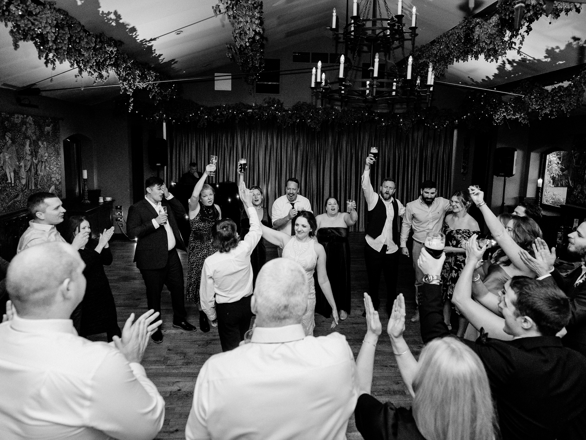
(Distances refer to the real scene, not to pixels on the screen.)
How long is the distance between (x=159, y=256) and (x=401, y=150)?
761 centimetres

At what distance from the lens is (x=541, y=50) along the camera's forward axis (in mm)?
5600

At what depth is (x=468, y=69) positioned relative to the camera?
25.0ft

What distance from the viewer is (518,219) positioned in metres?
2.84

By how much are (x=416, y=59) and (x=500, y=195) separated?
12.8ft

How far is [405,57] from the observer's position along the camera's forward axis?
26.0 feet

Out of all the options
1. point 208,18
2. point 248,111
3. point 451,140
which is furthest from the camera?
point 451,140

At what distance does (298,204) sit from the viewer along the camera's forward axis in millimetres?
4920

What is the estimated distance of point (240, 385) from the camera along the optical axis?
1.28 meters

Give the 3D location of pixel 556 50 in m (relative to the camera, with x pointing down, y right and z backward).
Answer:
(-2.04, 3.19, -5.41)

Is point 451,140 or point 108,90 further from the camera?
point 451,140

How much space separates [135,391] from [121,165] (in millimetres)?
7892

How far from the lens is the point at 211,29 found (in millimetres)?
6270

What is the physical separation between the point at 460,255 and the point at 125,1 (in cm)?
397

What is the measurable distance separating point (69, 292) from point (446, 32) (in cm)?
564

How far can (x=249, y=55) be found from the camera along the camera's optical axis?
4.87 m

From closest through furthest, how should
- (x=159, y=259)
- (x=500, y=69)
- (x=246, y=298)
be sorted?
(x=246, y=298), (x=159, y=259), (x=500, y=69)

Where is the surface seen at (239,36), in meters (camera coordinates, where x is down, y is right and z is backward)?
(-1.78, -0.53, -4.30)

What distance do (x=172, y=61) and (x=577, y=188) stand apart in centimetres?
744

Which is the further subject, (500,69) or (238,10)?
(500,69)

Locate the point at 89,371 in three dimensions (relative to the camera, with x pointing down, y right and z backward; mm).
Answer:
(409, -550, -1188)

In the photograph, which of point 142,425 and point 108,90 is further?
point 108,90

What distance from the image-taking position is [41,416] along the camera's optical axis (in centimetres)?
121
